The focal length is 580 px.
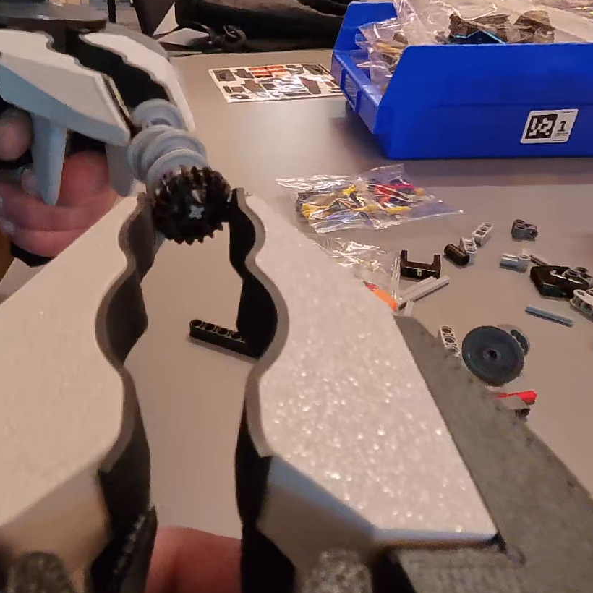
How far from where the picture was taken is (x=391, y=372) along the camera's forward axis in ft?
0.288

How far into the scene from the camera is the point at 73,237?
0.889 ft

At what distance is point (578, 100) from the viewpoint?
0.529 metres

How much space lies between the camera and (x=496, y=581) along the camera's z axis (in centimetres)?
6.6

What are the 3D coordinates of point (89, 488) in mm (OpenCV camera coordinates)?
(-25, 22, 66)

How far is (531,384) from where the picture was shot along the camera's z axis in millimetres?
317

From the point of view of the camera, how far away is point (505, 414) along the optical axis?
85 mm

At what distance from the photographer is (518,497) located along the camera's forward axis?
0.245 ft

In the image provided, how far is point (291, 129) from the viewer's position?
0.597 meters

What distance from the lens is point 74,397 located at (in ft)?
0.247
